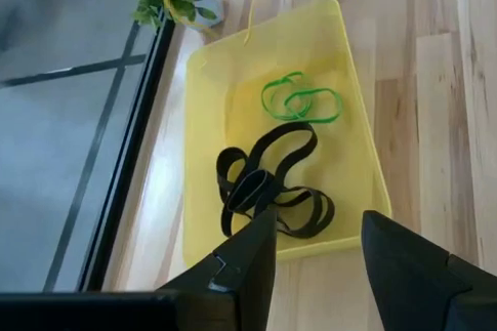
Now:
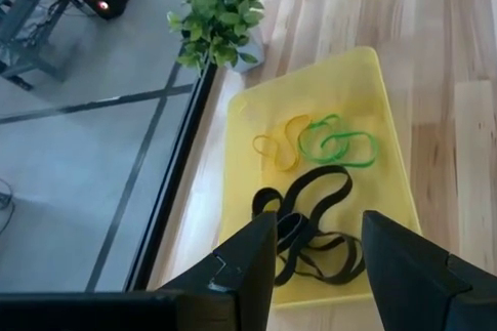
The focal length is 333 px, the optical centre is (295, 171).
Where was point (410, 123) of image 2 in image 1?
[373, 78]
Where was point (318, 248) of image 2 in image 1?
[284, 204]
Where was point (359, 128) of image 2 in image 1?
[322, 84]
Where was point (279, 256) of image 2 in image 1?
[245, 214]
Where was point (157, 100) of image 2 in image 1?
[114, 71]
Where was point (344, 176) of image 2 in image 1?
[309, 133]
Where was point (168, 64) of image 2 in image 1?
[124, 32]
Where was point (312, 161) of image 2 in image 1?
[276, 118]
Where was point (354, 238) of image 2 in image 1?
[320, 192]
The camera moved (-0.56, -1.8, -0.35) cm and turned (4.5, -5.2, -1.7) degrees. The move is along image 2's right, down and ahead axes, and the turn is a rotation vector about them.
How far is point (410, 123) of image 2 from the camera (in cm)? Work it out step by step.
In image 1: (373, 78)
Lens distortion: small
Without the rotation = (373, 78) rotated by (-4.5, 5.2, 1.7) degrees = (406, 106)
Parallax in y = 106 − 123 = -17 px
Pixels from centre = 106 − 171 = -65 px
Depth = (focal length × move down − pixels from centre × move ahead) / parallax = (333 × (-1.8) − (-65) × (-0.35)) / (-17) = (-599.4 − 22.75) / (-17) = -622.15 / (-17) = 36.6 cm
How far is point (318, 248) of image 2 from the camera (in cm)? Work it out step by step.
In image 1: (284, 204)
Lens distortion: small
Without the rotation = (284, 204) rotated by (-4.5, 5.2, 1.7) degrees = (313, 231)
Parallax in y = 231 − 248 = -17 px
Pixels from centre = 231 − 171 = 60 px
Depth = (focal length × move down − pixels from centre × move ahead) / parallax = (333 × (-1.8) − 60 × (-0.35)) / (-17) = (-599.4 − (-21)) / (-17) = -578.4 / (-17) = 34.0 cm
